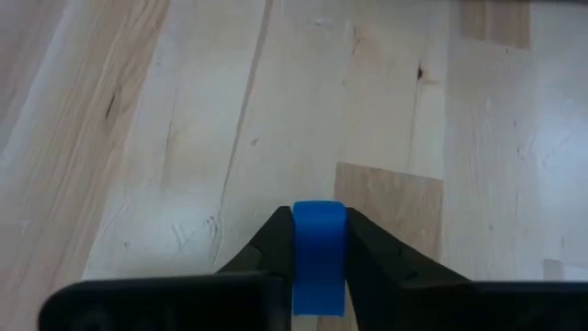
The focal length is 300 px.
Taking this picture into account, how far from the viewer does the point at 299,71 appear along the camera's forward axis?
0.437ft

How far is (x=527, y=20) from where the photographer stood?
0.151 m

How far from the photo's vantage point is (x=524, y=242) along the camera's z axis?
0.405ft

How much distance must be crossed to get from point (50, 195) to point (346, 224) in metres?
0.112

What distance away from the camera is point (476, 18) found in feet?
0.487

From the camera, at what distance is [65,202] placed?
0.112 metres

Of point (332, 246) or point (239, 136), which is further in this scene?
point (239, 136)

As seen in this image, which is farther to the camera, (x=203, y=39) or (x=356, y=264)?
(x=203, y=39)

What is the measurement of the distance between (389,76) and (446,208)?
0.208 ft

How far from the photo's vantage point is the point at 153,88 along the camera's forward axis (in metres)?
0.126

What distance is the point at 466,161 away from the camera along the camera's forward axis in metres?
0.130

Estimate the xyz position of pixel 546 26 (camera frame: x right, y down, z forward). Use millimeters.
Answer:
(128, -73, 151)

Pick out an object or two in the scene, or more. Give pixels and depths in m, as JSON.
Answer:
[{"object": "matt bright blue tape roll", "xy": [320, 248], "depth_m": 0.095}]

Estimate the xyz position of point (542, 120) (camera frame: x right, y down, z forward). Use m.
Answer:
(0.115, -0.022, 0.138)

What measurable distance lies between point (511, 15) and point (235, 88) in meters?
0.145

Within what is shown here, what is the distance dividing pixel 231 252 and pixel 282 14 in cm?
10.9

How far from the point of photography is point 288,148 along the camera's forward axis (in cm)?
12.5
